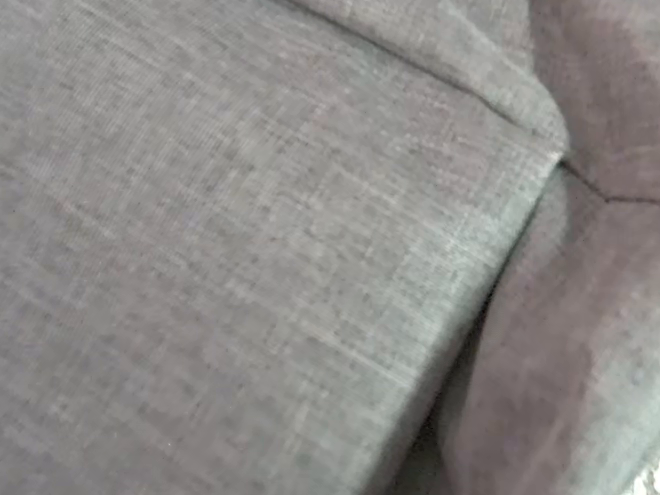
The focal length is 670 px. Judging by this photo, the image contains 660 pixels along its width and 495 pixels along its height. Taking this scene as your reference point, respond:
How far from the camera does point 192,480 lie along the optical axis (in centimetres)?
10.1

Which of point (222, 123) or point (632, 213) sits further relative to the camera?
point (222, 123)

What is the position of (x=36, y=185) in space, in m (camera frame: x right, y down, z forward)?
(-0.042, -0.009, 0.114)

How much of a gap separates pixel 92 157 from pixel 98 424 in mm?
37

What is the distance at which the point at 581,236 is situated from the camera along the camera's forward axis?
94 millimetres

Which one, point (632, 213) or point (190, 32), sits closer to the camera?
point (632, 213)

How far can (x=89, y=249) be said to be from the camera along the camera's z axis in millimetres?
110

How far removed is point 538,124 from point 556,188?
0.010 meters

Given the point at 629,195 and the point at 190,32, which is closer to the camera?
the point at 629,195

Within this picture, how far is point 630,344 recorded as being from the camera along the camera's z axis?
80 mm

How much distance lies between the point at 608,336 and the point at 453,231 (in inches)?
1.12

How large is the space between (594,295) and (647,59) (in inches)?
1.47

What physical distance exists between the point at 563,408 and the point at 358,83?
5.8cm

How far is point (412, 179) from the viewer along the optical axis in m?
0.103

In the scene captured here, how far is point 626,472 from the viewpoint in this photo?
0.253 ft

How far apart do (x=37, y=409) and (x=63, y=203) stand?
2.8 cm

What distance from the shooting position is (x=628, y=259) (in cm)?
8.6

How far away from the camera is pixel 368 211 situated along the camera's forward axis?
10.3cm

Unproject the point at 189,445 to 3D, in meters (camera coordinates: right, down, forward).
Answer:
(-0.018, 0.025, 0.102)

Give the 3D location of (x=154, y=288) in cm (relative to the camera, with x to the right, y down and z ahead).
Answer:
(-2.4, 0.5, 10.7)

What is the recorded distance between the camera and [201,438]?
0.333ft
